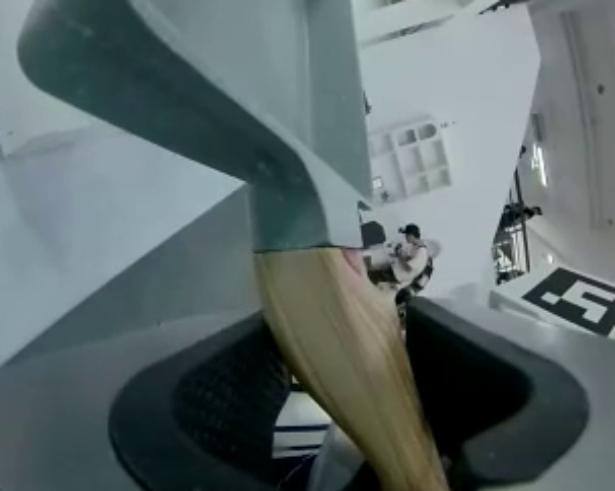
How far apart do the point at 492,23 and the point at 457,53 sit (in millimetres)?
713

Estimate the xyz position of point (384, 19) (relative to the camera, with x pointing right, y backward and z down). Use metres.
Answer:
(0.787, -2.570, -2.374)

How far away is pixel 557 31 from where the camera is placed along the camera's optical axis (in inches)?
169.16

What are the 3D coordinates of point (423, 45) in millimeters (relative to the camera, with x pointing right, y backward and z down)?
(1505, -3224, -2576)

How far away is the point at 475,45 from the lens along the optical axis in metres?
3.11

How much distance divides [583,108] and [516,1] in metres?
3.87

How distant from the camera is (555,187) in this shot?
715.1cm

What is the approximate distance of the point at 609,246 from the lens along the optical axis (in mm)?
5562

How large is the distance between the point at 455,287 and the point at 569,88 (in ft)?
17.94

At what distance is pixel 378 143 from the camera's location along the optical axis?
384.6cm

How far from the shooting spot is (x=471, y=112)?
139.23 inches

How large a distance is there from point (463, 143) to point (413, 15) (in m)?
1.97

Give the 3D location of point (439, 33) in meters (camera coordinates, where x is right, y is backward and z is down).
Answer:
(1.727, -3.115, -2.736)

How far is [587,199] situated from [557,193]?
4.298 ft

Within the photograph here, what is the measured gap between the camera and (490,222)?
14.178ft

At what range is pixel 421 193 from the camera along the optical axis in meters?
4.12

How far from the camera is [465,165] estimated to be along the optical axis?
12.795 ft
